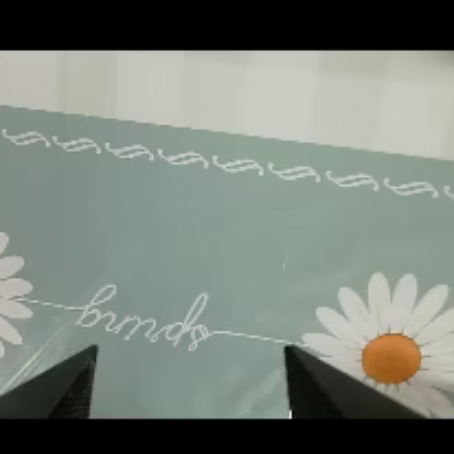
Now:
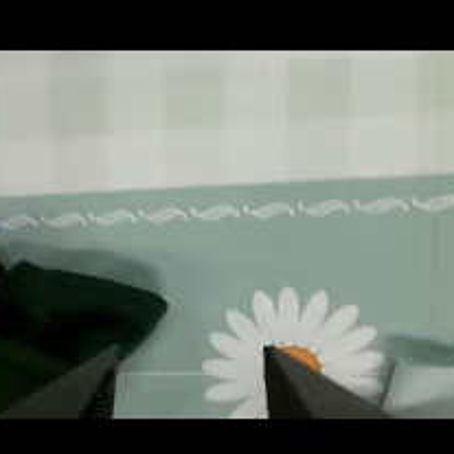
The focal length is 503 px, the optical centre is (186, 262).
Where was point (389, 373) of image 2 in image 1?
out of view
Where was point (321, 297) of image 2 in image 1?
[442, 292]
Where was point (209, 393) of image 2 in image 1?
hidden
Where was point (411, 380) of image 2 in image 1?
out of view
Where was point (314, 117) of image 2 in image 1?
out of view
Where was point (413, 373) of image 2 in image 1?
out of view
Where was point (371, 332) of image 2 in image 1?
out of view
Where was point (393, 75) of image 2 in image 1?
out of view
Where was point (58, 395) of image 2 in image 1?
on the gripper
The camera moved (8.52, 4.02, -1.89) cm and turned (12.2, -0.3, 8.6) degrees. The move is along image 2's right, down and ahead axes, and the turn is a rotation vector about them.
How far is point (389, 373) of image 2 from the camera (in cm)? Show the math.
Match in image 1: out of view, so can't triangulate
Depth by eye ≈ 34.0 cm
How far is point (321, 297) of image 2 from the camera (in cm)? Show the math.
Match in image 1: (442, 292)
Lens distortion: small
With the camera's turn undone = (442, 292) rotated by (-12.2, 0.3, -8.6) degrees = (462, 362)
Shift in x = 462 - 321 = 141 px
Pixels from centre = 462 - 186 = 276 px
Depth = (focal length · move right - pixels from centre · move ahead) / shift = (503 · 8.52 - 276 · (-1.89)) / 141 = (4285.56 - (-521.64)) / 141 = 4807.2 / 141 = 34.1 cm
